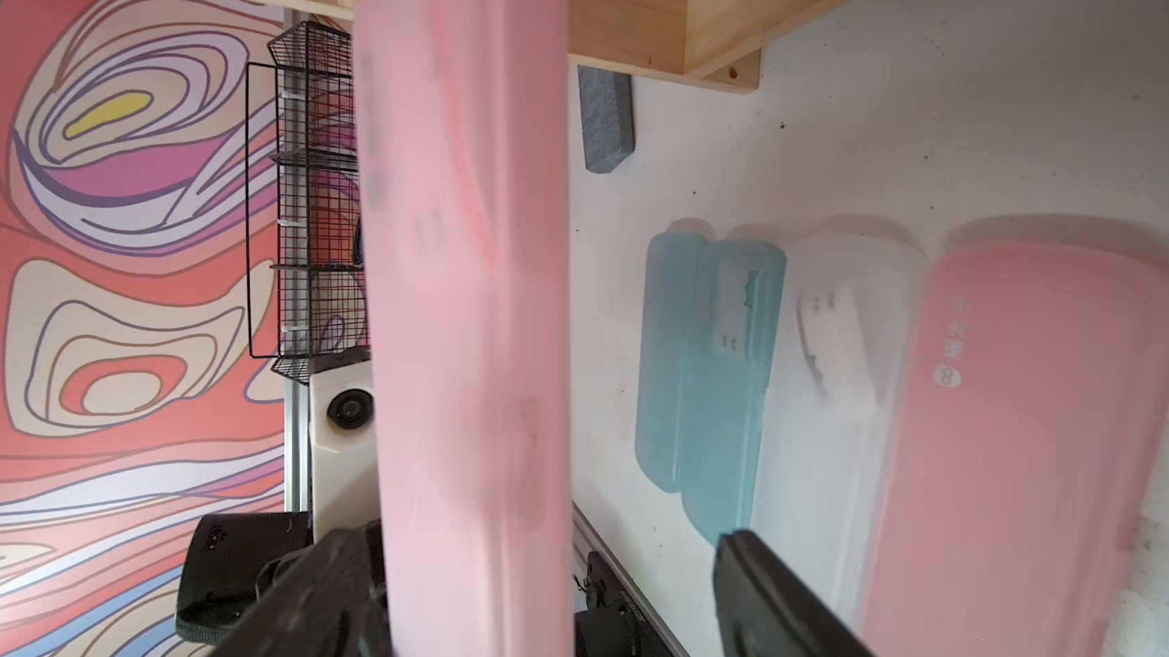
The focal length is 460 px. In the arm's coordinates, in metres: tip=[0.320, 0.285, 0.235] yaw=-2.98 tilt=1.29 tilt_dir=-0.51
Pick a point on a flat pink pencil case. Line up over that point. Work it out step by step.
Flat pink pencil case: pixel (1025, 453)
Spot straight below the gripper: (1114, 487)
Gap right in the picture ~ -0.023 m
Gap up in the picture ~ 0.008 m
Picture right, in the arm's axes = (cos(yaw), sin(yaw)) = (cos(-2.98), sin(-2.98)) = (-0.987, -0.161)
Picture up, in the arm's axes = (-sin(yaw), cos(yaw)) = (0.161, -0.987)
Move = gap right * picture right + gap up * picture up = -0.023 * (-0.987, -0.161) + 0.008 * (0.161, -0.987) = (0.024, -0.004) m
New position = tip + move = (0.320, 0.285) + (0.024, -0.004) = (0.344, 0.281) m
Length of the move = sqrt(0.024**2 + (-0.004)**2) = 0.024 m
Lined up to begin with (within 0.02 m)? 0.024 >= 0.02, so no
